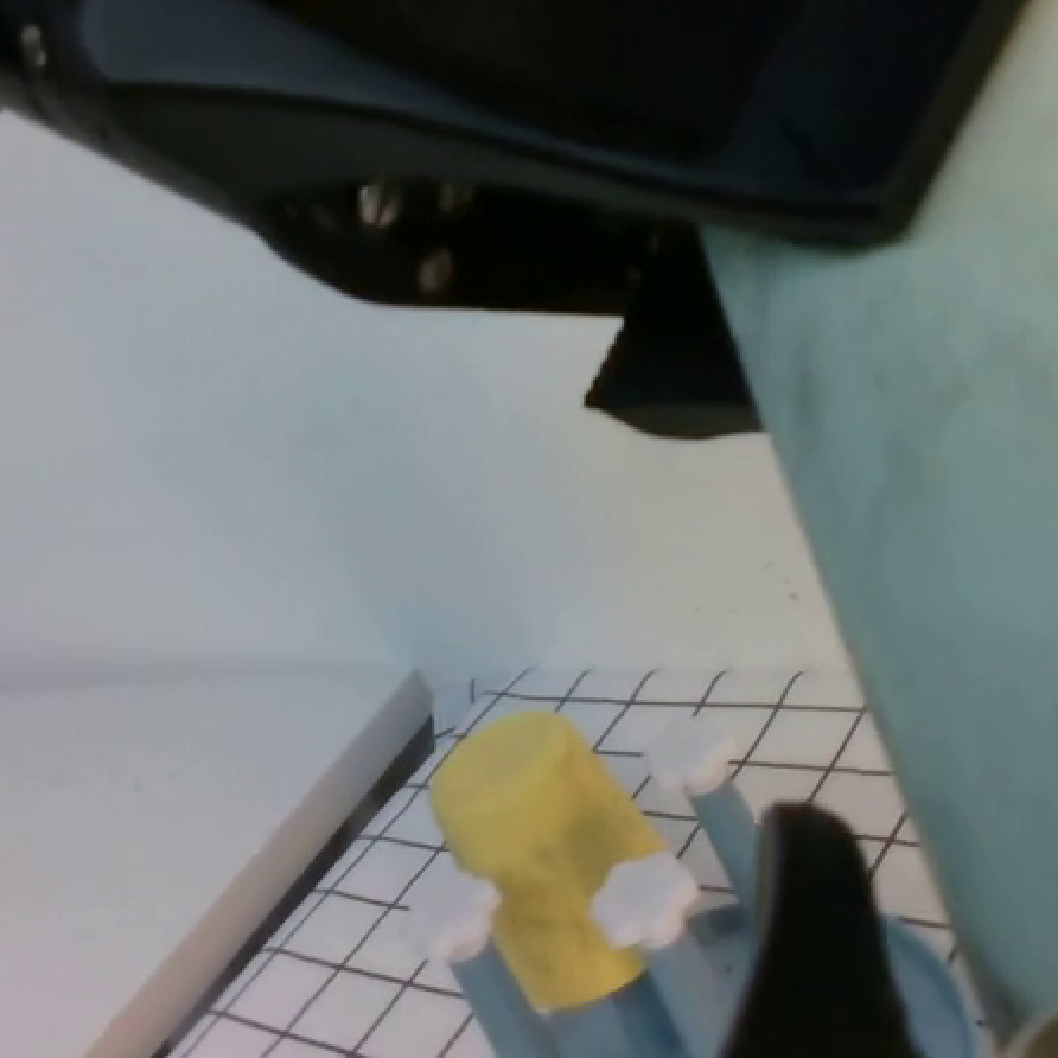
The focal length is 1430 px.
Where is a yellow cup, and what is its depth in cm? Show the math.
Location: (534, 819)
Endpoints: (496, 725), (625, 984)
Apparent size = √((625 - 496)² + (984 - 725)²) = 289 px
Actual size ≈ 10.2 cm
Distance = focal length × actual size / apparent size = 1430 × 10.2 / 289 = 50.5 cm
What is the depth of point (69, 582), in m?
1.001
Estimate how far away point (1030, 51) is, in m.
0.092
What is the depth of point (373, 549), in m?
0.836
